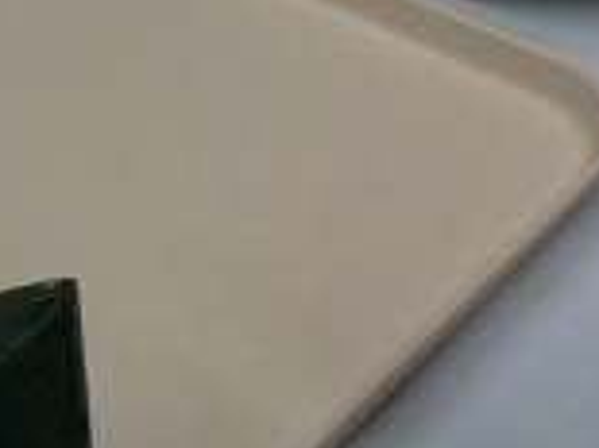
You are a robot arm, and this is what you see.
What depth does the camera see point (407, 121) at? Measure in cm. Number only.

24.0

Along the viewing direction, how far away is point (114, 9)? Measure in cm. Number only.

30.0

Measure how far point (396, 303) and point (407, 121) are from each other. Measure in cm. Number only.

6.6

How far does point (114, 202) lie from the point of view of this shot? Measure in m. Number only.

0.231

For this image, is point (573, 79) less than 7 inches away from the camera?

no

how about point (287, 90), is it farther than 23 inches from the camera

no

